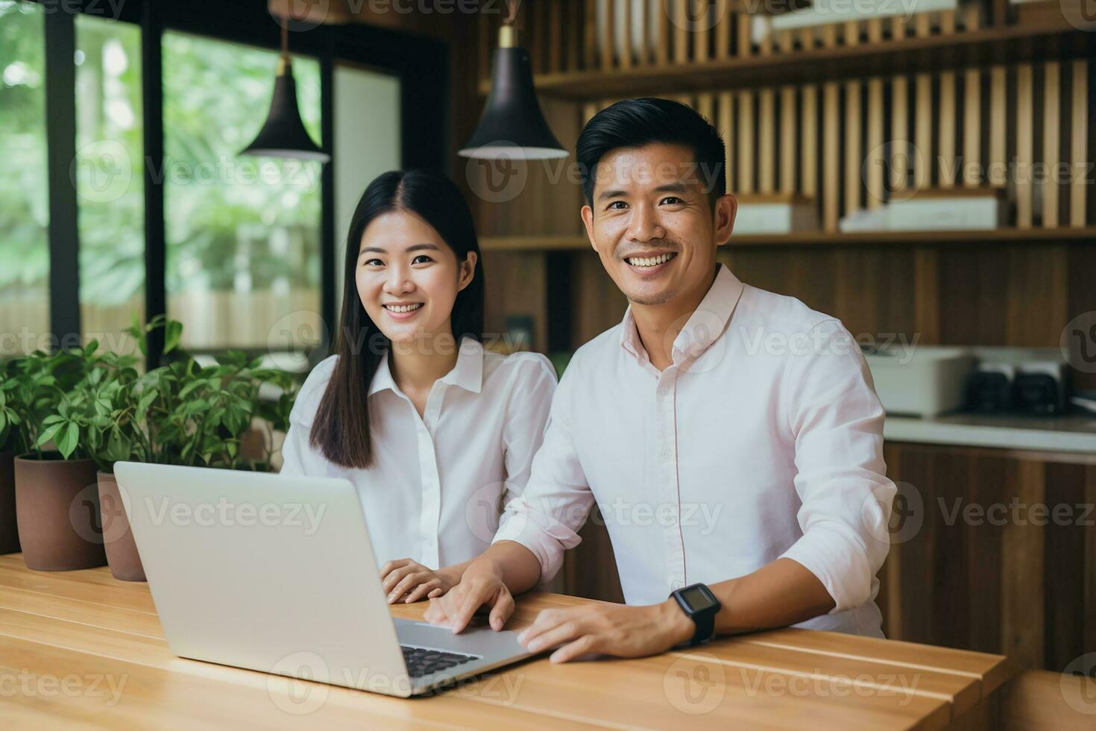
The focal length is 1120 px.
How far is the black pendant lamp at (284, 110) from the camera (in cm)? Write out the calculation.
Edge pixels: (285, 17), (241, 155)
Actual size ≈ 34.7 cm
Apparent size = √((285 − 241)² + (155 − 17)²) = 145 px
Distance from the camera = focal length × actual size / apparent size = 1120 × 34.7 / 145 = 268.0 cm
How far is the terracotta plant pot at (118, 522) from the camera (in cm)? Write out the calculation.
Edge pixels: (98, 472), (129, 581)
Actual size ≈ 17.2 cm
Apparent size = √((129 − 98)² + (581 − 472)²) = 113 px
Distance from the camera = focal length × actual size / apparent size = 1120 × 17.2 / 113 = 170.5 cm
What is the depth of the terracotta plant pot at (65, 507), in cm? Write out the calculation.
Edge pixels: (59, 459), (59, 571)
Actual size ≈ 17.9 cm
Apparent size = 571 − 459 = 112 px
Distance from the camera = focal length × actual size / apparent size = 1120 × 17.9 / 112 = 179.0 cm
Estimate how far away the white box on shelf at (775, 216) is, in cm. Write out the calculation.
Edge pixels: (735, 218), (817, 216)
Actual size ≈ 25.3 cm
Apparent size = √((817 − 735)² + (218 − 216)²) = 82 px
Distance from the camera = focal length × actual size / apparent size = 1120 × 25.3 / 82 = 345.6 cm
